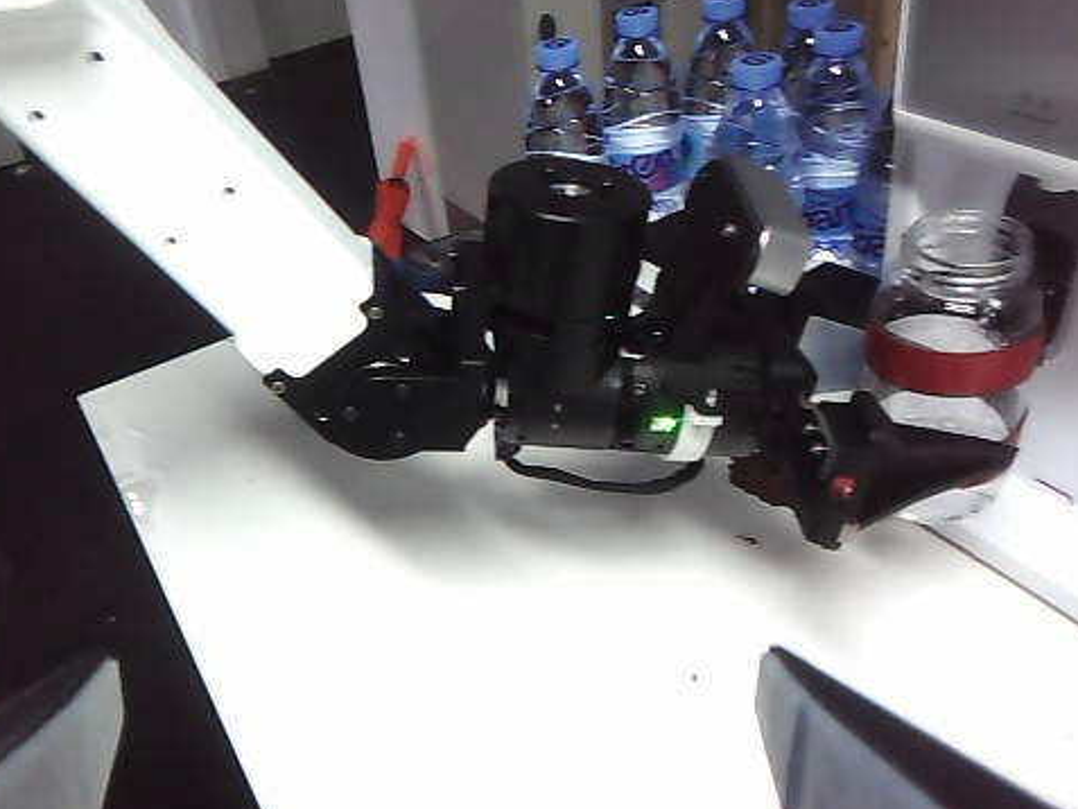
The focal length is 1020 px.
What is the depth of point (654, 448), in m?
0.43
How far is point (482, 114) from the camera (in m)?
2.19
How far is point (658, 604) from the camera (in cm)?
53.4
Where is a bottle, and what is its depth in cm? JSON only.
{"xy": [642, 102], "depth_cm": 84.0}
